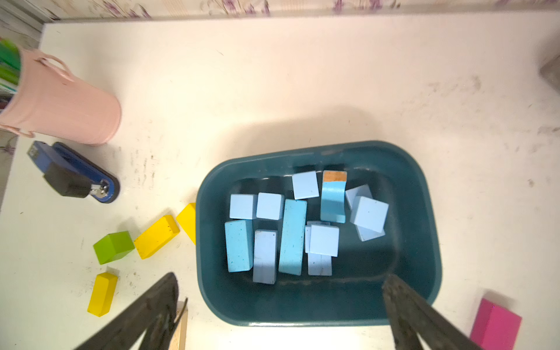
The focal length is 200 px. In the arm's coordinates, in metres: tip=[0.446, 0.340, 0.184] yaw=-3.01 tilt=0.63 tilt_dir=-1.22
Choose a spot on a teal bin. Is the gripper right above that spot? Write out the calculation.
Teal bin: pixel (303, 303)
Where the gripper would land: (301, 236)
Error right in the picture ≈ 0.004 m
Error up in the picture ≈ -0.064 m
Picture right, in the arm's axes = (cos(yaw), sin(yaw)) = (cos(-3.01), sin(-3.01)) = (-0.991, -0.131)
Picture up, in the arm's axes = (-sin(yaw), cos(yaw)) = (0.131, -0.991)
Move = error right × picture right + error up × picture up = 0.004 × (-0.991, -0.131) + (-0.064) × (0.131, -0.991) = (-0.012, 0.063) m
Goal = tip + move = (0.446, 0.340) + (-0.012, 0.063) = (0.434, 0.403) m
Length of the move = √((-0.012)² + 0.063²) = 0.064 m
Lined up (within 0.02 m)? 0.064 ≥ 0.02, so no
